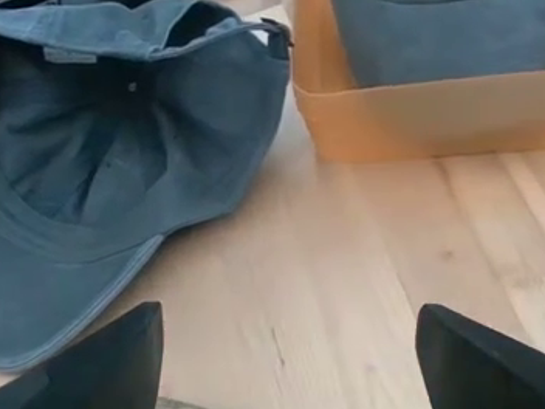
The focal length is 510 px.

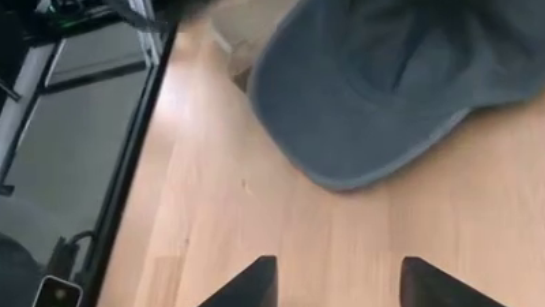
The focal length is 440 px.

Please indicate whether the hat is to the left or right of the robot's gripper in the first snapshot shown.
left
